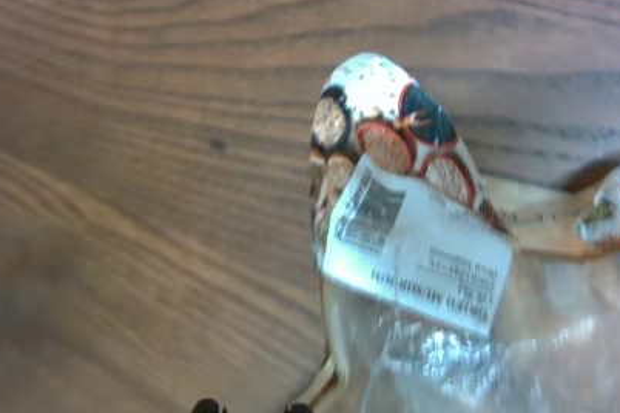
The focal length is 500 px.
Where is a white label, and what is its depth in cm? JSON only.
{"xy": [417, 253], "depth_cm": 13.7}
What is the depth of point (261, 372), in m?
0.210
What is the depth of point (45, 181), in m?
0.252
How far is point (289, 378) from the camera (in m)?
0.205
